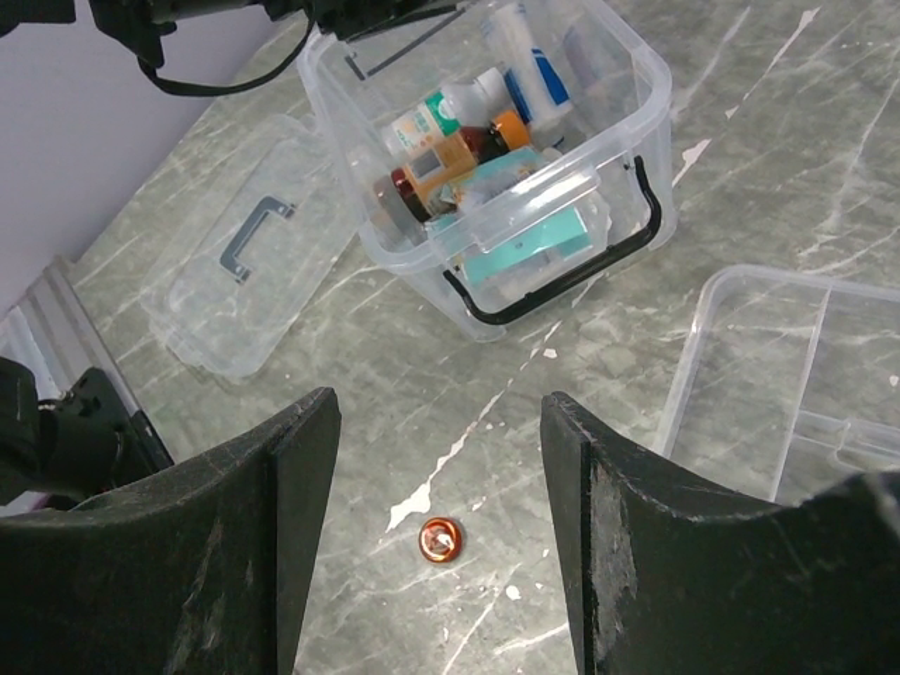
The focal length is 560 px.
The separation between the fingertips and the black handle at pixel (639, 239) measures 16.9 centimetres.
